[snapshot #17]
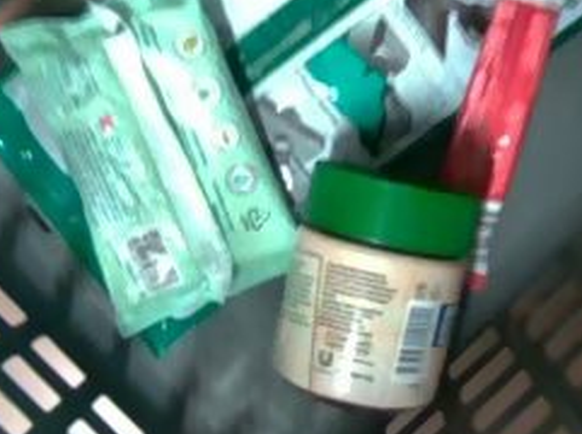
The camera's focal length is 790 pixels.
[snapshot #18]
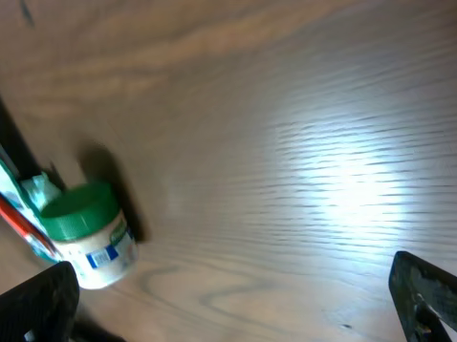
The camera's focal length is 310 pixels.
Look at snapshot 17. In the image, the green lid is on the right.
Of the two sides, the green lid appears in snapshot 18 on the left.
